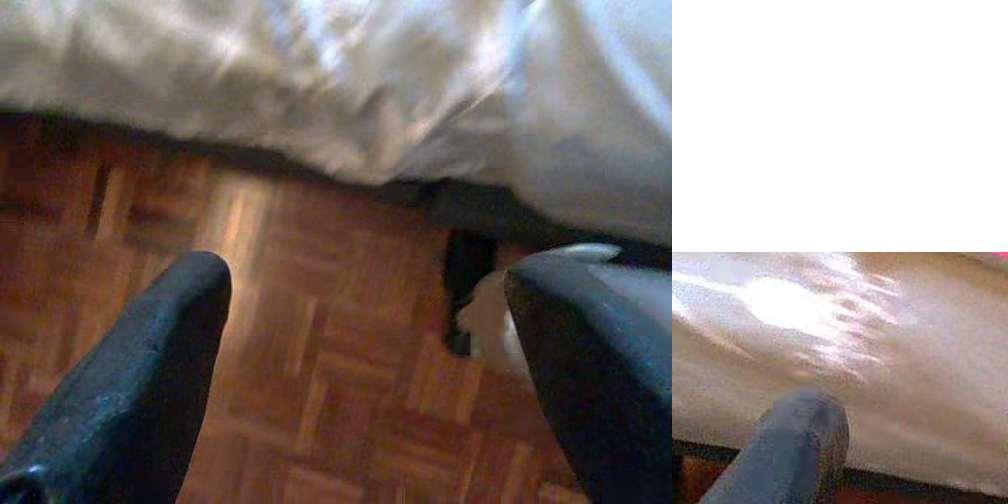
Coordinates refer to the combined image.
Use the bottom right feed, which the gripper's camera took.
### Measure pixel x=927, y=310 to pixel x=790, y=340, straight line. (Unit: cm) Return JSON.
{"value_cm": 5.7}

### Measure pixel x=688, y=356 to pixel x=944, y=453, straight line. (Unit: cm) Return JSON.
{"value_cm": 11.7}

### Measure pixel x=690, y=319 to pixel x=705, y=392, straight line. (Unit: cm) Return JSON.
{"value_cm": 3.3}

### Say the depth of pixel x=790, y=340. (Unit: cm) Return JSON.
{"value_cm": 22.0}

